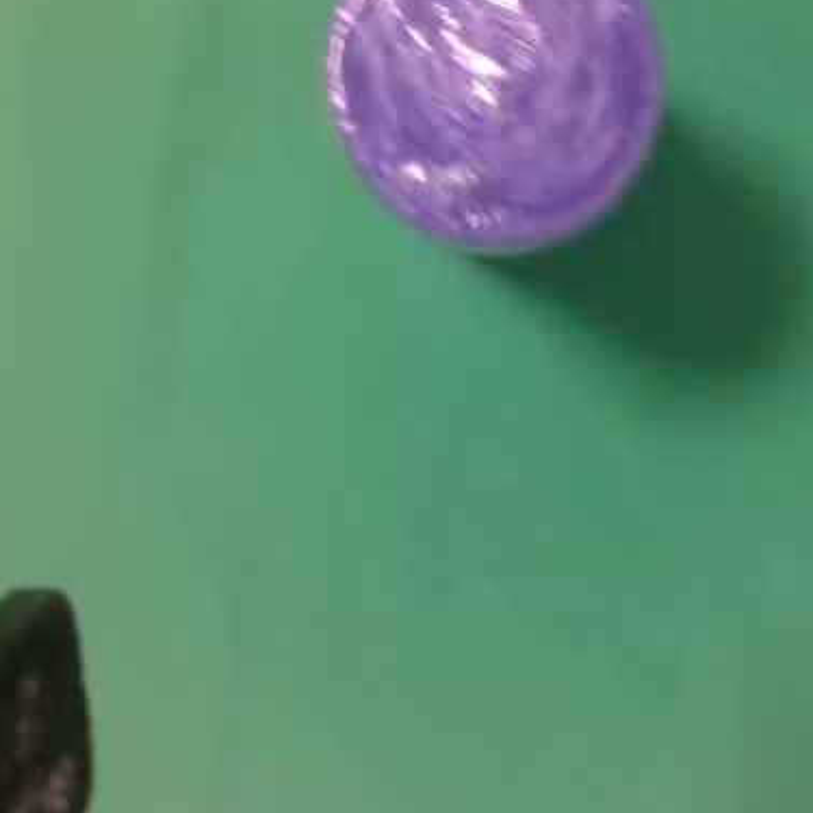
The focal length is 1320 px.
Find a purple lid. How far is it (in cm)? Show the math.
Position in the image: (495, 72)
Opposite edges: (328, 76), (660, 76)
Apparent span = 660 - 328 = 332 px
True span ≈ 6.2 cm
Distance = focal length * true span / apparent span = 1320 * 6.2 / 332 = 24.7 cm
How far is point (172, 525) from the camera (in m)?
0.362
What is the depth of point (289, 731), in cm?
36.4
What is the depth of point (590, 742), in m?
0.367
